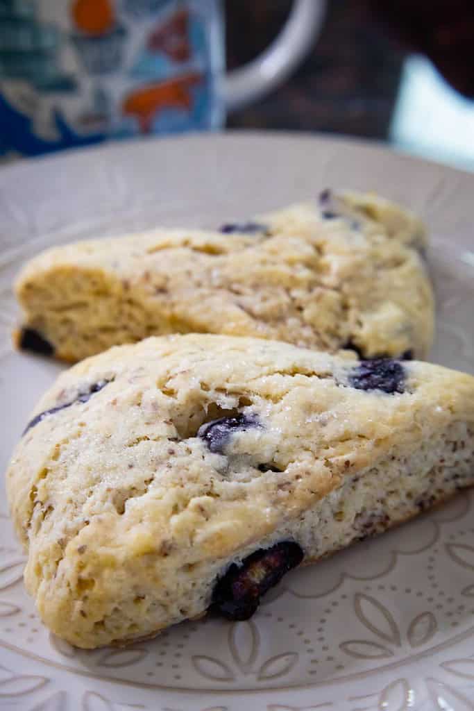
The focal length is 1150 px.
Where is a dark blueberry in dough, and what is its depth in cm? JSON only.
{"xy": [254, 580], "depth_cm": 20.3}
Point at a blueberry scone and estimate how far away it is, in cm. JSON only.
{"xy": [241, 282], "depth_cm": 25.1}
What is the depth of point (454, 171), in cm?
31.7
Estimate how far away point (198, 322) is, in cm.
24.3
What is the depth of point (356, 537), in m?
0.218
